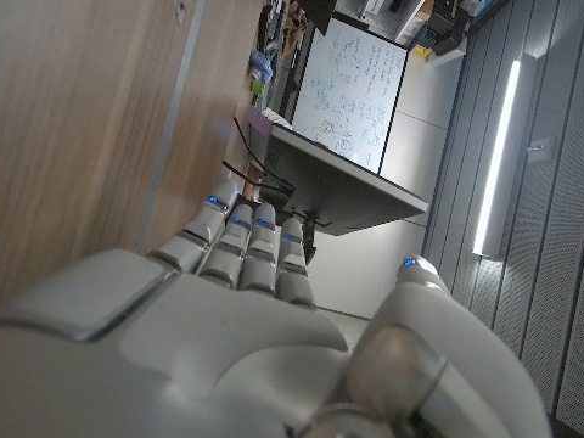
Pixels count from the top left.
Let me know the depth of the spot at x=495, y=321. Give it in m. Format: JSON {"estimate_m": 1.50}
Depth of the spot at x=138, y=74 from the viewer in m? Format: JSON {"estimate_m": 0.20}
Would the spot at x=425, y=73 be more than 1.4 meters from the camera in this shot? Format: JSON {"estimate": true}
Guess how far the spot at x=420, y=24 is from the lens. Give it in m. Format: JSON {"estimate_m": 2.09}
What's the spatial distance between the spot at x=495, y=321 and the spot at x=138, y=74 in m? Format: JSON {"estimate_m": 1.96}
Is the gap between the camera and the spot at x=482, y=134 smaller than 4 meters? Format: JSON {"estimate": true}
